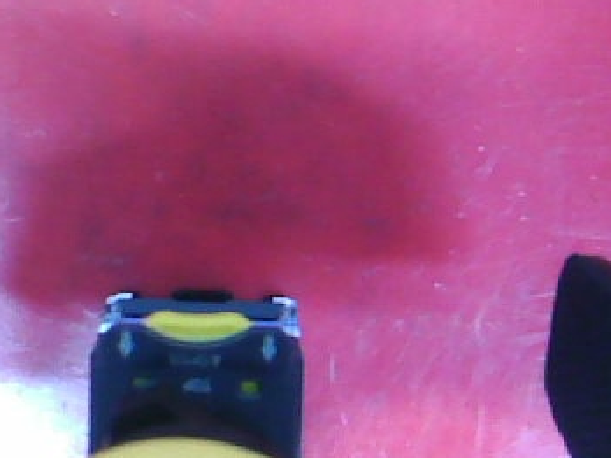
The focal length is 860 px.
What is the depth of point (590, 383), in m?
0.109
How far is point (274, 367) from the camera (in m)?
0.125
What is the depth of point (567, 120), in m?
0.155
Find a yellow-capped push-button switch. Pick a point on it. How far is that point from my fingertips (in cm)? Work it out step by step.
Where the fingertips would meet: at (234, 324), depth ≈ 12.0 cm
Yellow-capped push-button switch: at (178, 327), depth ≈ 12.9 cm
Ahead = object depth − fingertip depth = 12.9 − 12.0 = 0.9 cm
Right of the fingertips ≈ -0.8 cm
Down from the fingertips ≈ 0.3 cm
Total distance = √(ahead² + right² + down²) = √(0.9² + (-0.8)² + 0.3²) = 1.2 cm
